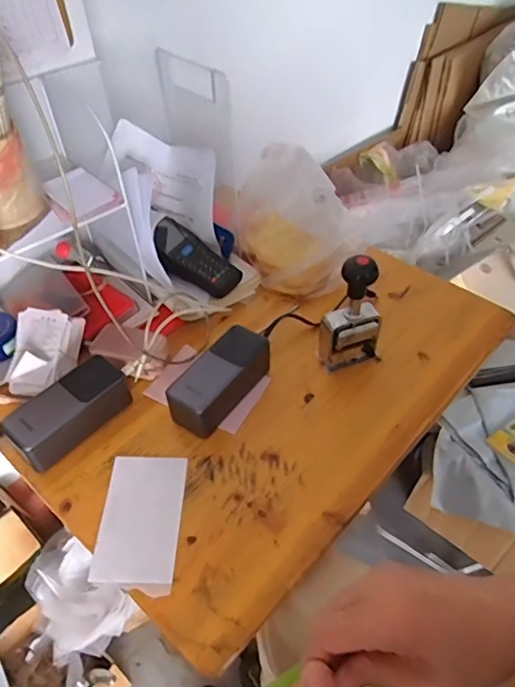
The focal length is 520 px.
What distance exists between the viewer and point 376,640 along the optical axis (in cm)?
25.9

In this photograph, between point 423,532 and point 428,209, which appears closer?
point 423,532

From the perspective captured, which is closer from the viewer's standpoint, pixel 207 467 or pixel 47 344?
pixel 207 467

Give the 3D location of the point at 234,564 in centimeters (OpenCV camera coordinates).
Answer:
(-2.1, 20.5, 46.0)

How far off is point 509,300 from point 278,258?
0.57 metres

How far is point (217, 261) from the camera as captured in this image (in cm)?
70.0

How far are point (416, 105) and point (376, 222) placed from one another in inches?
29.71

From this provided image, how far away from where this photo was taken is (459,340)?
0.65 m

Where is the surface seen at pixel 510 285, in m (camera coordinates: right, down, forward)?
(0.497, -0.105, 1.041)

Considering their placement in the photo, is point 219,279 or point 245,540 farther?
point 219,279

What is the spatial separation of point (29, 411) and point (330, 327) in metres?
0.33

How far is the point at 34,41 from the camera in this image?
61.6 centimetres

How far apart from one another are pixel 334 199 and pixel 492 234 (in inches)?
23.57

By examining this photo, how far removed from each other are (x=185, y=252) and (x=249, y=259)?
96 mm

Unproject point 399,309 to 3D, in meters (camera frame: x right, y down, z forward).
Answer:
(0.184, -0.039, 0.686)

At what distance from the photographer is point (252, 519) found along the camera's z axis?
0.49 m

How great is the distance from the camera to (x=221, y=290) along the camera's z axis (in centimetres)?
68.7

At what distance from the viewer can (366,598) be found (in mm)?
272

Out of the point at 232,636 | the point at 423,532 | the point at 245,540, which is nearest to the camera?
the point at 232,636

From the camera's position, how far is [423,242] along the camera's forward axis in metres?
1.03

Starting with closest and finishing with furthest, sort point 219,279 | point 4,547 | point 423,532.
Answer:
point 219,279 → point 4,547 → point 423,532

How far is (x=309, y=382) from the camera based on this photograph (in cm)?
60.9

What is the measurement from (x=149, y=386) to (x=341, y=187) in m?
0.97
